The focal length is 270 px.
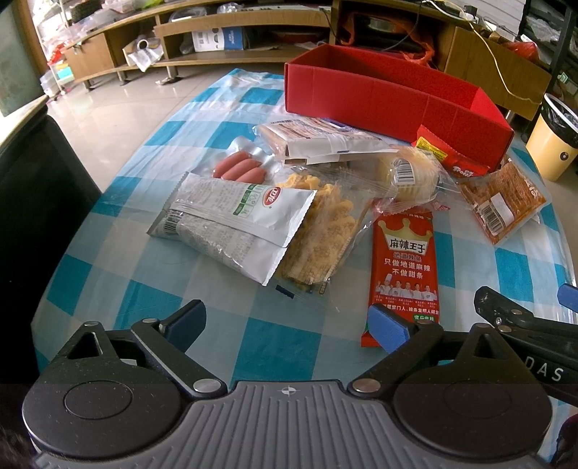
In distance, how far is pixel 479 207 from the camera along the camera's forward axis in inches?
9.13

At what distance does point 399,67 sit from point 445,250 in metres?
0.333

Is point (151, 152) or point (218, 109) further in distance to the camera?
point (218, 109)

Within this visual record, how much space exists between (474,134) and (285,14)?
76.9 cm

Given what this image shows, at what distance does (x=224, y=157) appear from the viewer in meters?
0.267

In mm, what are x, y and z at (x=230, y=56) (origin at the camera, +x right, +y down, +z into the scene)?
(-223, -721, 838)

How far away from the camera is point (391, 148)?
0.211 metres

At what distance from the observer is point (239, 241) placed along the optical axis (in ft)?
0.577

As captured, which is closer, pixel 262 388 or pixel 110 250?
pixel 262 388

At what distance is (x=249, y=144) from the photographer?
0.265 metres

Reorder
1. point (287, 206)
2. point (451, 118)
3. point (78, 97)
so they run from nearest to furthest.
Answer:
point (287, 206)
point (451, 118)
point (78, 97)

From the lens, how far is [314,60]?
0.337 meters

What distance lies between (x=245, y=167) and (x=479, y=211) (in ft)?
0.804

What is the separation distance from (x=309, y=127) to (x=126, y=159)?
744 millimetres

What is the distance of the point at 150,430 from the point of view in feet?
0.135

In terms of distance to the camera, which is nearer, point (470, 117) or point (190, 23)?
point (470, 117)

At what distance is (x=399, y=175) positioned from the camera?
0.654ft

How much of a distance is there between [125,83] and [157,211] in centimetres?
142.7

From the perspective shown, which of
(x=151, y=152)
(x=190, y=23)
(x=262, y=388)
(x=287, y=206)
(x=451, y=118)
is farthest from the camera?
(x=190, y=23)

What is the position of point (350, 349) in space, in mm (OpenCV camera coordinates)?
(44, 75, 179)

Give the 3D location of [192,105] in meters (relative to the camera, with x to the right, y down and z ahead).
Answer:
(-0.145, -0.210, 0.352)

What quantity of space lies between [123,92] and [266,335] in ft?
4.783

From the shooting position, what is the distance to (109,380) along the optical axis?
0.175 ft
